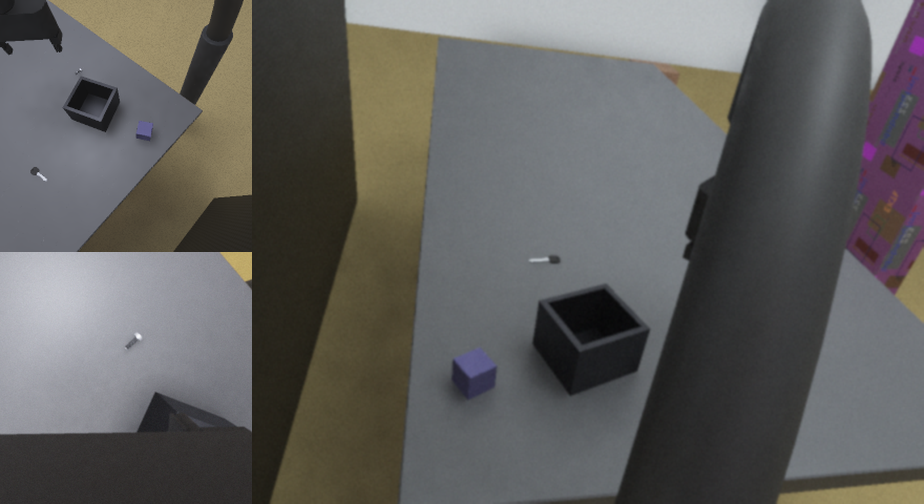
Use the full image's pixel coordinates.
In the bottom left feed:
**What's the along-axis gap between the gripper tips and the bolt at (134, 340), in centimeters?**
13.6 cm

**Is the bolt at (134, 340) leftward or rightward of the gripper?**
Right

